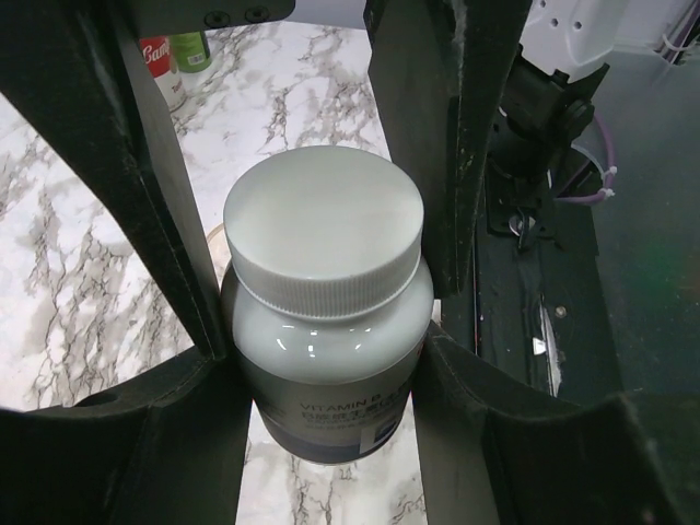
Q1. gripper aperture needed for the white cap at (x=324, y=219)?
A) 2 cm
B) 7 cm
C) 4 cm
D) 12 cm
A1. C

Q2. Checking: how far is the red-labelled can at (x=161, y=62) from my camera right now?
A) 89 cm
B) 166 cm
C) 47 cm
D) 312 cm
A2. C

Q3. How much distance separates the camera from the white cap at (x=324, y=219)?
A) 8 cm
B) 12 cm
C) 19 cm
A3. A

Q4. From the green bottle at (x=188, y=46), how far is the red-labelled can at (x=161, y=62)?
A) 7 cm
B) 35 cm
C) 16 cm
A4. A

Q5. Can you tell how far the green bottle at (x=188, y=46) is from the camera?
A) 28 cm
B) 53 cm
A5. B

